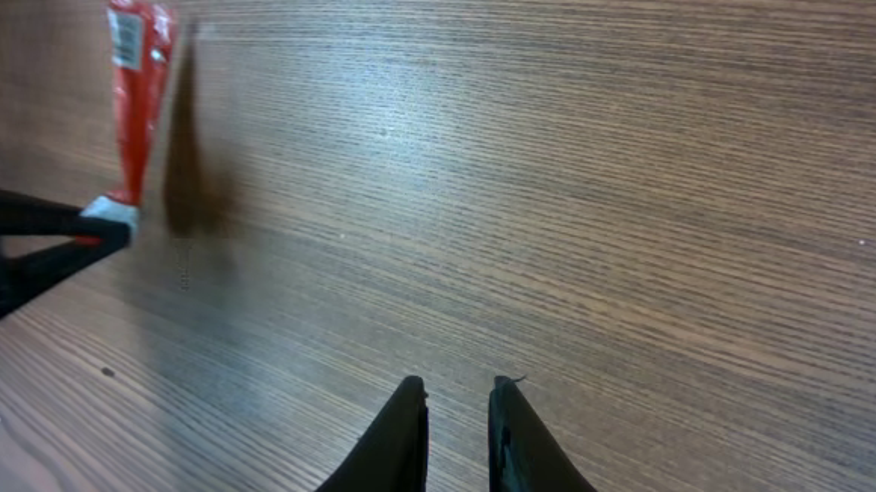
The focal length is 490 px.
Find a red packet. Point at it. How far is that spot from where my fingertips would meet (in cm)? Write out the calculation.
Where the fingertips would meet: at (456, 399), depth ≈ 9.5 cm
Red packet: at (141, 18), depth ≈ 29.8 cm
Ahead = object depth − fingertip depth = 29.8 − 9.5 = 20.3 cm
Right of the fingertips ≈ -19.4 cm
Down from the fingertips ≈ -15.8 cm
Straight-line distance = √(ahead² + right² + down²) = √(20.3² + (-19.4)² + (-15.8)²) = 32.2 cm
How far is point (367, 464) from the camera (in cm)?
6.1
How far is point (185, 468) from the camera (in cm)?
31.7
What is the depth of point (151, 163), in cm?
32.4
